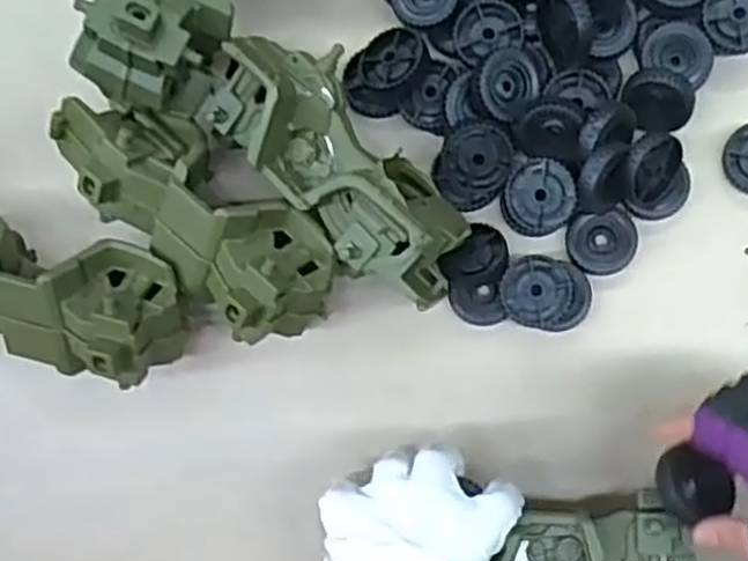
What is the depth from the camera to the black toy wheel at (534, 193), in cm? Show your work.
Edges: (538, 158), (538, 237)
Real size across the view ≈ 4.9 cm
Size in the image = 237 − 158 = 79 px
Focal length ≈ 830 px
Distance from the camera = focal length × real size ÷ size in the image = 830 × 4.9 ÷ 79 = 51.5 cm
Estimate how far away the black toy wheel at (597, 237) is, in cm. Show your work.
Edges: (565, 241), (638, 241)
Real size across the view ≈ 4.6 cm
Size in the image = 638 − 565 = 73 px
Distance from the camera = focal length × real size ÷ size in the image = 830 × 4.6 ÷ 73 = 52.3 cm
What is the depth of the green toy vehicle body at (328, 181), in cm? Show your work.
Edges: (221, 43), (445, 285)
Real size across the view ≈ 19.4 cm
Size in the image = √((445 − 221)² + (285 − 43)²) = 330 px
Distance from the camera = focal length × real size ÷ size in the image = 830 × 19.4 ÷ 330 = 48.8 cm
